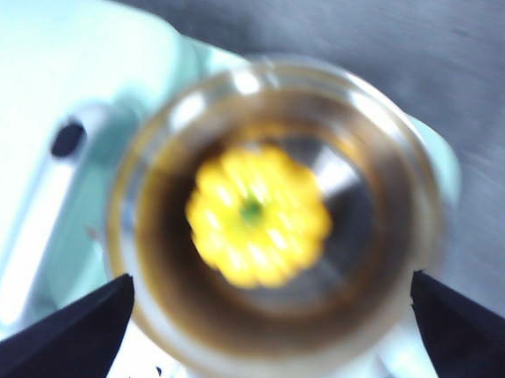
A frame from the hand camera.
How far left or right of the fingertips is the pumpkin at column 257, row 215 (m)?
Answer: left: 0.008 m
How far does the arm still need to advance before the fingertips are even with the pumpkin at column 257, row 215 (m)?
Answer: 0.088 m
